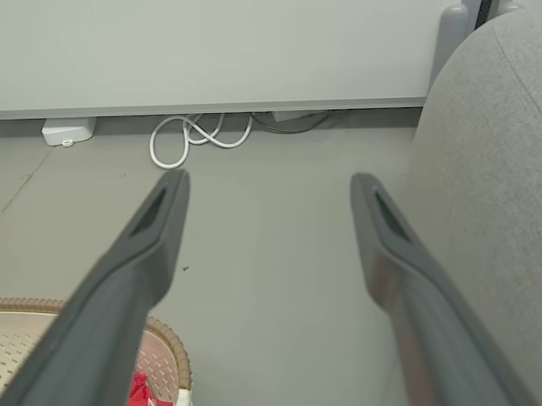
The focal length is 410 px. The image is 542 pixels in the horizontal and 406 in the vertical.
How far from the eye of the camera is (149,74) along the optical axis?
0.69 metres

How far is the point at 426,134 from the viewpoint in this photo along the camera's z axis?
0.40 m

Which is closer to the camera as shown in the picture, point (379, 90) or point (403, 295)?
point (403, 295)

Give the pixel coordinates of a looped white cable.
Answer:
[193, 141]

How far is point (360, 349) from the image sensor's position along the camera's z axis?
49.1 centimetres

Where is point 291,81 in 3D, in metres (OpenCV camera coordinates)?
(0.033, -0.206, 0.681)

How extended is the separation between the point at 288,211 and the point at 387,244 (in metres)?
0.56

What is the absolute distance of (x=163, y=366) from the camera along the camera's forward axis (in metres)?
0.37

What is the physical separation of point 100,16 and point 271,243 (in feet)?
1.45

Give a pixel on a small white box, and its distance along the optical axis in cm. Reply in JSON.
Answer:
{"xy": [69, 131], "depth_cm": 80.0}

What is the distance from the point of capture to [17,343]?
423mm

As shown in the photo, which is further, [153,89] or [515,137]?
[153,89]

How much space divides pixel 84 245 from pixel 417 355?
2.110ft

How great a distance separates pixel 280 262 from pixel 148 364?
234 mm

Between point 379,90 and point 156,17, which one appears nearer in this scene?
point 156,17

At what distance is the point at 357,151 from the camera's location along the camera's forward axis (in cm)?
72.4

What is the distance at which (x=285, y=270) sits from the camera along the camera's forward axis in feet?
1.87

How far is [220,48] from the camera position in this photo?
645 mm

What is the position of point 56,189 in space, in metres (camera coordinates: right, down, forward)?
(-0.379, -0.024, 0.722)
